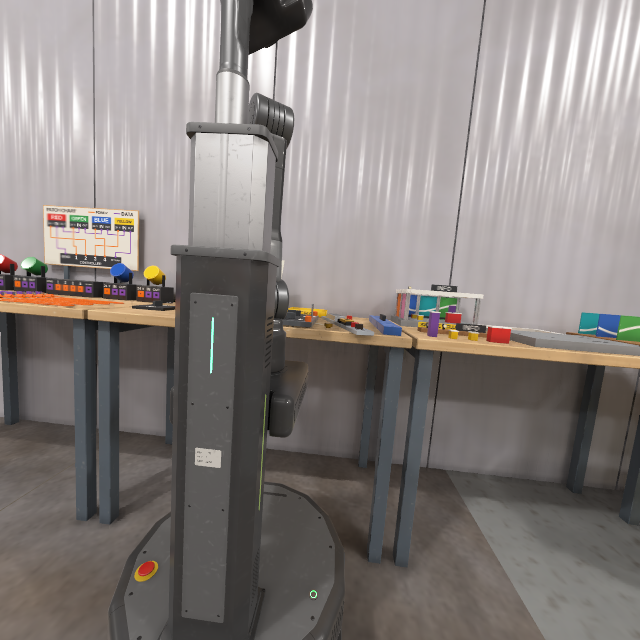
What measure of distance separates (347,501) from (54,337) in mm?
1920

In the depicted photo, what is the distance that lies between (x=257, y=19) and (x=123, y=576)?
1.19 metres

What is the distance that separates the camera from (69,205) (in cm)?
156.3

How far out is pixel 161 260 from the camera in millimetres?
1550

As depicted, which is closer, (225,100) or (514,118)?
(225,100)

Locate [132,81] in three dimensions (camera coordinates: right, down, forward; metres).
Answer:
(-1.009, -1.283, 1.467)

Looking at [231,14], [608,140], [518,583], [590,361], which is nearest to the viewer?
[231,14]

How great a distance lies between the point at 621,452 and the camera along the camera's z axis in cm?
145.5

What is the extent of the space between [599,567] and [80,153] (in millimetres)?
3066

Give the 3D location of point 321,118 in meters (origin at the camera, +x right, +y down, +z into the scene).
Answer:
(0.008, -1.044, 1.413)

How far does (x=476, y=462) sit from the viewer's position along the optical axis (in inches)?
59.97

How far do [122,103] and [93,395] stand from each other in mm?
1549

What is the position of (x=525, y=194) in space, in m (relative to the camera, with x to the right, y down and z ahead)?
(1.033, -0.631, 1.370)

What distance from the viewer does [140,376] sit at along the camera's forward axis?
5.350 feet

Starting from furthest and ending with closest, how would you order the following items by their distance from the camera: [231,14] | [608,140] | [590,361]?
[608,140] > [590,361] > [231,14]

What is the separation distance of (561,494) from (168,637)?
1798 millimetres

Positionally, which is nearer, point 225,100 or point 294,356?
point 225,100

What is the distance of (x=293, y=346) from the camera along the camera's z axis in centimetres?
153.8

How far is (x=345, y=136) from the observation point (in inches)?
55.51

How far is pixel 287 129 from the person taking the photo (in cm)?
65.3

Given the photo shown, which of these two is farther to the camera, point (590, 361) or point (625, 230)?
point (625, 230)

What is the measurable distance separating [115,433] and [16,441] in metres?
1.04

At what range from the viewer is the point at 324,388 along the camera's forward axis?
154.9 cm
